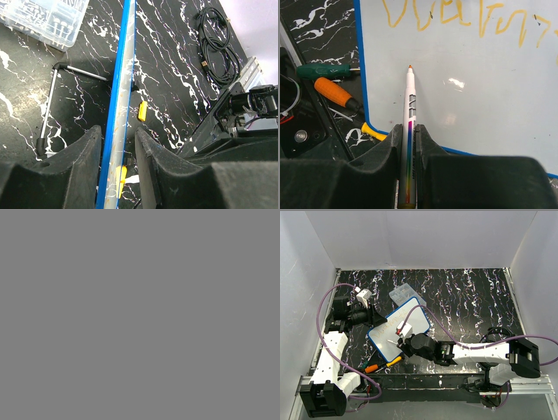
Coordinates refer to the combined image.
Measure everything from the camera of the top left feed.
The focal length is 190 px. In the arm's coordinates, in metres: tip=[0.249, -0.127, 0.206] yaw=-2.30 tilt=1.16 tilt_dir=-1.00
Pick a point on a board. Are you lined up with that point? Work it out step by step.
Board: at (115, 108)
Where the gripper would land if lowered straight down: (115, 128)
Error right in the image ~ -0.003 m
Error up in the image ~ 0.015 m
Image right, in the arm's axes = (cos(yaw), sin(yaw)) = (cos(-2.30), sin(-2.30)) = (-0.666, -0.746)
Image up, in the arm's axes = (-sin(yaw), cos(yaw)) = (0.746, -0.666)
Move = error right * image right + error up * image up = -0.003 * (-0.666, -0.746) + 0.015 * (0.746, -0.666) = (0.013, -0.008) m
New position = tip + move = (0.249, -0.127) + (0.013, -0.008) = (0.262, -0.135) m
Distance to move = sqrt(0.013**2 + (-0.008)**2) = 0.015 m
Lined up (within 0.02 m)? 0.015 < 0.02, so yes
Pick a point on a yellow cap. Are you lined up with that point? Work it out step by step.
Yellow cap: at (142, 110)
Where the gripper would land if lowered straight down: (115, 128)
Error right in the image ~ 0.170 m
Error up in the image ~ 0.061 m
Image right, in the arm's axes = (cos(yaw), sin(yaw)) = (cos(-2.30), sin(-2.30)) = (-0.666, -0.746)
Image up, in the arm's axes = (-sin(yaw), cos(yaw)) = (0.746, -0.666)
Move = error right * image right + error up * image up = 0.170 * (-0.666, -0.746) + 0.061 * (0.746, -0.666) = (-0.068, -0.167) m
New position = tip + move = (0.249, -0.127) + (-0.068, -0.167) = (0.181, -0.294) m
Distance to move = sqrt((-0.068)**2 + (-0.167)**2) = 0.180 m
Lined up (within 0.02 m)? 0.180 >= 0.02, so no
